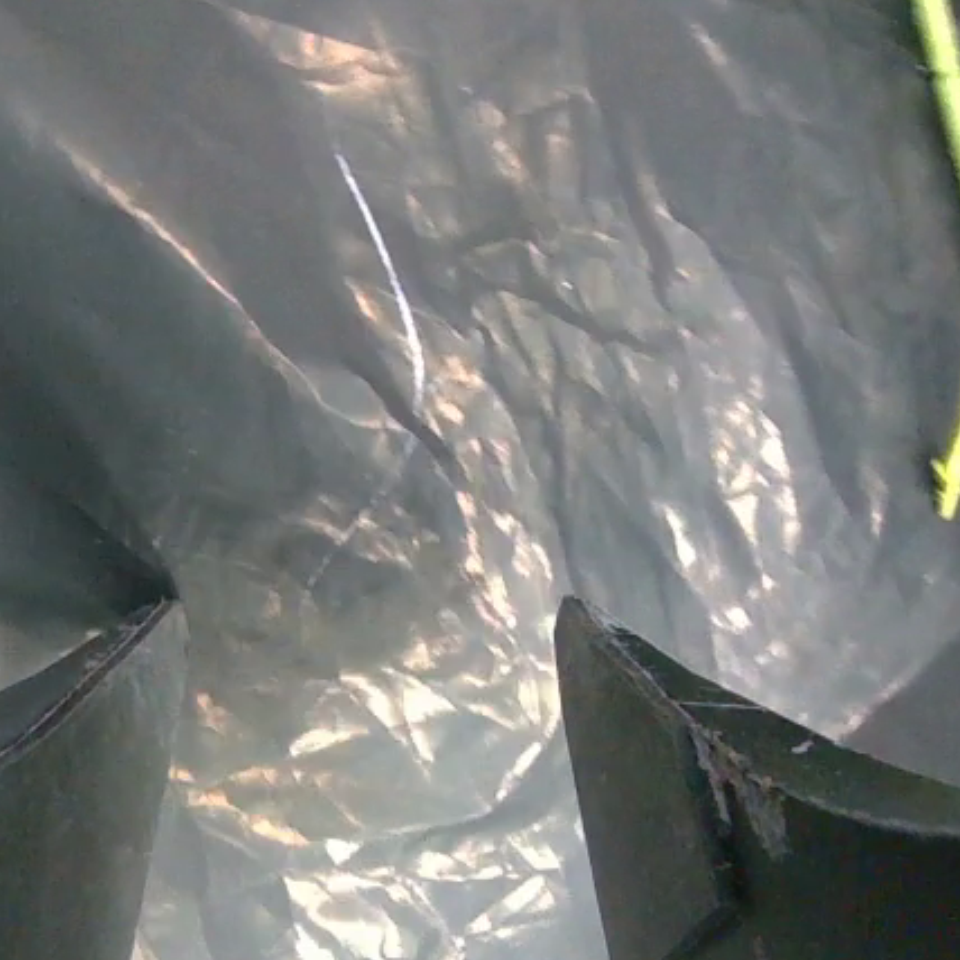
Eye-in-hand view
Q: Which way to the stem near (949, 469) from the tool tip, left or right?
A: Right.
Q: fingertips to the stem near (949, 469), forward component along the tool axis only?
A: Approx. 6.8 cm.
